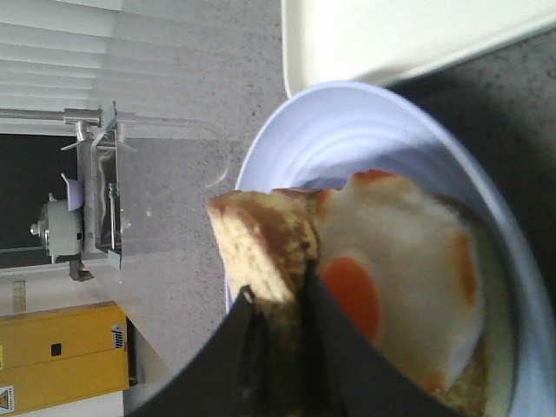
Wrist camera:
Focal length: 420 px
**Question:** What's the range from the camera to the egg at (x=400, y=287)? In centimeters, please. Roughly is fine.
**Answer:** About 11 cm.

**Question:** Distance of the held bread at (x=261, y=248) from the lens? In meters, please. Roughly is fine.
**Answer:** About 0.10 m.

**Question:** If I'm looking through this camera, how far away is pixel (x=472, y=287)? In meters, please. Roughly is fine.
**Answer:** About 0.11 m.

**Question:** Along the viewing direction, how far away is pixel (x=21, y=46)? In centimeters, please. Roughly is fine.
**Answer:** About 93 cm.

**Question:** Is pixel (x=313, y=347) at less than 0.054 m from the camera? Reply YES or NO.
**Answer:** NO.

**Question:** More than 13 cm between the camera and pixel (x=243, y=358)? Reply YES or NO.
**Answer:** NO.

